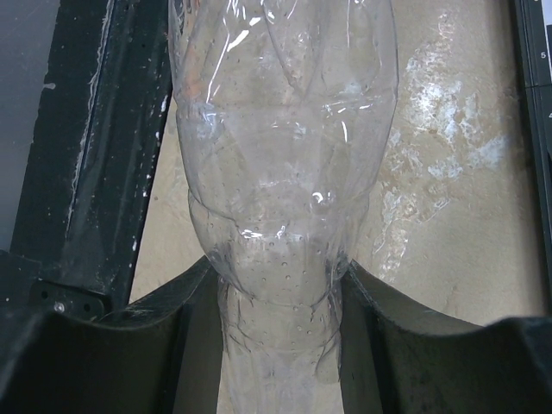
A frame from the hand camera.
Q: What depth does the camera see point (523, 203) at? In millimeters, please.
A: 222 millimeters
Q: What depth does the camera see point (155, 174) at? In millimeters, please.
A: 271 millimeters
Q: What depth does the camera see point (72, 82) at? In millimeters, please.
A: 276 millimeters
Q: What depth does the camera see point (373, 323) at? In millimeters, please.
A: 74 millimeters
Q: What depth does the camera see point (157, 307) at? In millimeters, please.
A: 82 millimeters
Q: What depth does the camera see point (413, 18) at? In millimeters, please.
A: 236 millimeters
